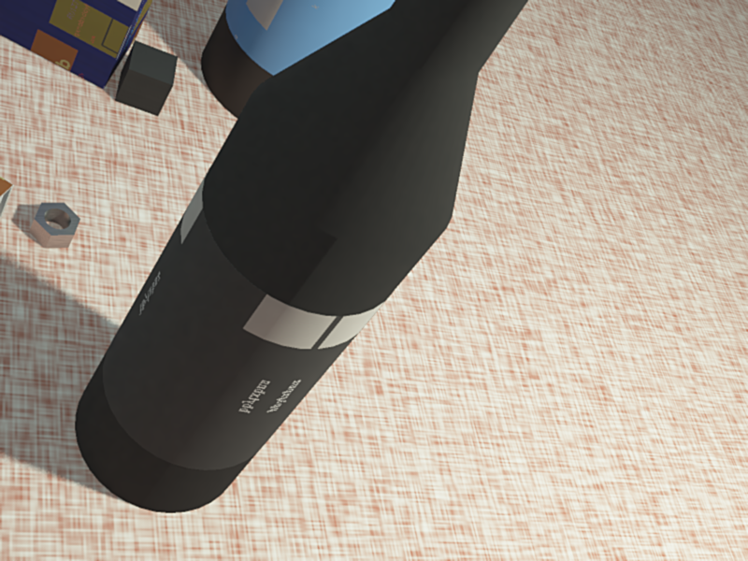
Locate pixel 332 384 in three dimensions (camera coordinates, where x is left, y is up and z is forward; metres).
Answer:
(0.021, -0.052, 0.535)

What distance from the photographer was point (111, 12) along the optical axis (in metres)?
0.545

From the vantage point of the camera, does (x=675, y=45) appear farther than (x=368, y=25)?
Yes

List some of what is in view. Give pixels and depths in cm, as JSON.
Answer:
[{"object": "block", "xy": [146, 79], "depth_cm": 56.8}]

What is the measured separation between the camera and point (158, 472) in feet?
1.394

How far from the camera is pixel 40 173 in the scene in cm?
52.6

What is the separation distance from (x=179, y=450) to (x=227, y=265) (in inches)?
3.95

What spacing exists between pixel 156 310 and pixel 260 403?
50 mm

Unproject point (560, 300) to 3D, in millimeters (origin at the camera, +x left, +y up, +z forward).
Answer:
(-115, -12, 663)

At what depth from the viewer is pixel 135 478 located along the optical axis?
0.431 m

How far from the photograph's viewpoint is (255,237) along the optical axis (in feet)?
1.090

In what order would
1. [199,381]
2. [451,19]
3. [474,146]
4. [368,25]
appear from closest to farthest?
[451,19] < [368,25] < [199,381] < [474,146]

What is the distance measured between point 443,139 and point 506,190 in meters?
0.395

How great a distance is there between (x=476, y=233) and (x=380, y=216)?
348 mm

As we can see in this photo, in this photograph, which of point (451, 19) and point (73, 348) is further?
point (73, 348)

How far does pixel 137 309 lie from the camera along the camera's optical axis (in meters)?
0.399

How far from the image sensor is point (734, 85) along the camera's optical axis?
0.970 metres

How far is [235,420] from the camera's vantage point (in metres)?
0.396
